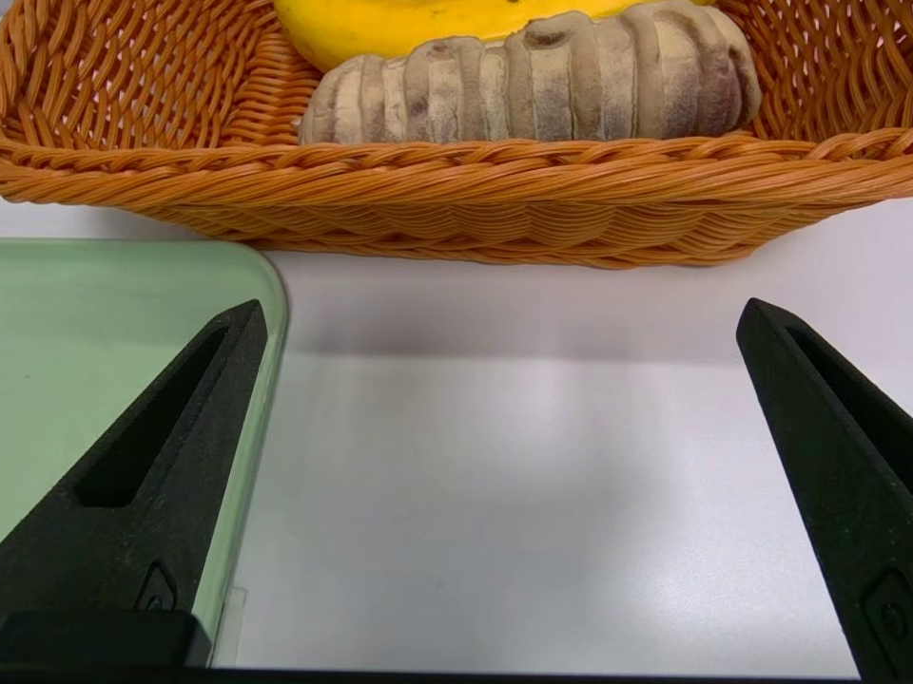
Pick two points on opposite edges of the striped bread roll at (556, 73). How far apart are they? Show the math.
Actual span: about 13.2 cm
Endpoints: (320, 83), (754, 65)
Apparent span = sqrt((754 - 320)^2 + (83 - 65)^2) = 434 px
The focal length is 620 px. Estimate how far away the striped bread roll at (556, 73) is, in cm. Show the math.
Depth = focal length * actual span / apparent span = 620 * 13.2 / 434 = 18.9 cm
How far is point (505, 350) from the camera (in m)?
0.23
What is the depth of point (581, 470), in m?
0.21
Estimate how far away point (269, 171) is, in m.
0.16
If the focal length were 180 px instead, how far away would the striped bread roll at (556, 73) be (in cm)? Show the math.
Depth = focal length * actual span / apparent span = 180 * 13.2 / 434 = 5.5 cm
